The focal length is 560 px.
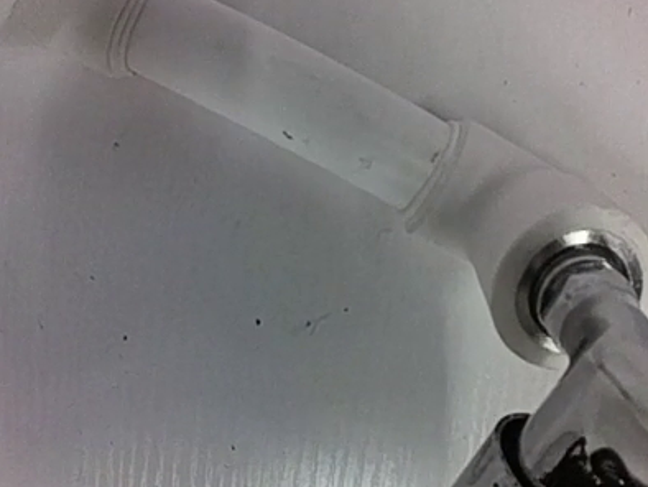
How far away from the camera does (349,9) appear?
0.519 feet

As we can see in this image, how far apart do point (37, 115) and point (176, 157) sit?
0.046m

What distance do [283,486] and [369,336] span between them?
0.051 metres

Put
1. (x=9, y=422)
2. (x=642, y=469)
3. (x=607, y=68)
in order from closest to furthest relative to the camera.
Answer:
(x=642, y=469) → (x=9, y=422) → (x=607, y=68)

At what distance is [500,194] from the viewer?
12.4 cm

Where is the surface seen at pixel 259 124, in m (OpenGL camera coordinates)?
(-0.016, 0.029, -0.133)

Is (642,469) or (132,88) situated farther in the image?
(132,88)

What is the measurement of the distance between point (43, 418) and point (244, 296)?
0.234 feet

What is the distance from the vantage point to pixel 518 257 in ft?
0.345

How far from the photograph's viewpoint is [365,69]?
0.158 m

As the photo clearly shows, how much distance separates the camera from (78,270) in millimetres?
148

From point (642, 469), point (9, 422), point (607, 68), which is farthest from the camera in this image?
point (607, 68)

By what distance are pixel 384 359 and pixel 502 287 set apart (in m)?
0.058

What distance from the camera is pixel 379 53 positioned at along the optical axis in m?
0.159

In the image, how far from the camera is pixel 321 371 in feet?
0.508

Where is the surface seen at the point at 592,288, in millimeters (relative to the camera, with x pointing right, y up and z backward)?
(48, -8, -92)

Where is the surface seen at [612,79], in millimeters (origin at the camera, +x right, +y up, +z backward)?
(97, 57, -167)

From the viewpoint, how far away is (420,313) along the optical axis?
15.8cm

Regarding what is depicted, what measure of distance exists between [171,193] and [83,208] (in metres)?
0.026

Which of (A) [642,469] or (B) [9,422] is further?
(B) [9,422]

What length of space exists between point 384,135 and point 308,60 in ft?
0.088

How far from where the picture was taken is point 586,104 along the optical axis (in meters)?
0.166
